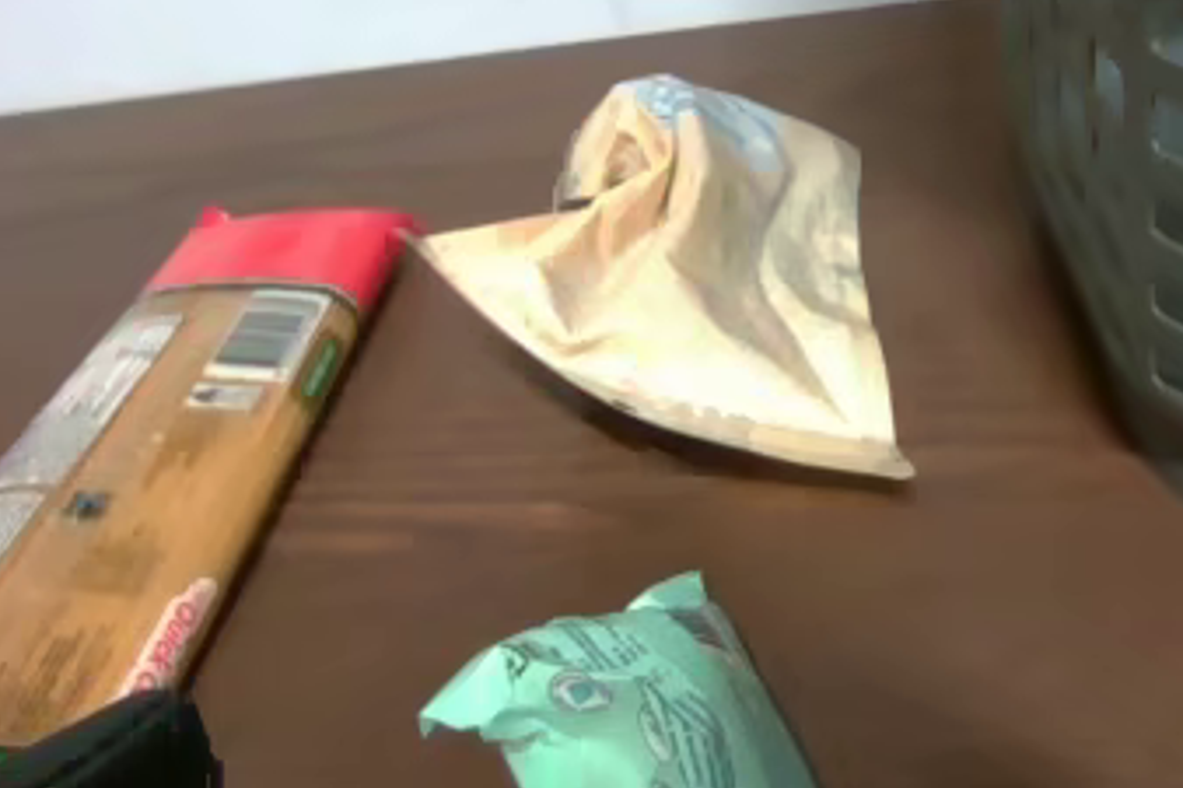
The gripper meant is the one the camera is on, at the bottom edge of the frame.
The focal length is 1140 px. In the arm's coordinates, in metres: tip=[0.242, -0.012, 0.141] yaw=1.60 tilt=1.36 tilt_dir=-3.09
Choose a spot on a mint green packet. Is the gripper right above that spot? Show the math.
Mint green packet: pixel (663, 779)
Going straight down, the gripper lands: below the image
Error right in the image ≈ -0.029 m
Error up in the image ≈ 0.066 m
Image right, in the arm's axes = (cos(yaw), sin(yaw)) = (cos(1.60), sin(1.60)) = (-0.029, 1.000)
Image up, in the arm's axes = (-sin(yaw), cos(yaw)) = (-1.000, -0.029)
Move = error right × image right + error up × image up = -0.029 × (-0.029, 1.000) + 0.066 × (-1.000, -0.029) = (-0.065, -0.031) m
Target = tip + move = (0.242, -0.012) + (-0.065, -0.031) = (0.177, -0.043) m
Distance to move = √((-0.065)² + (-0.031)²) = 0.072 m
Lined up (within 0.02 m)? 0.072 ≥ 0.02, so no
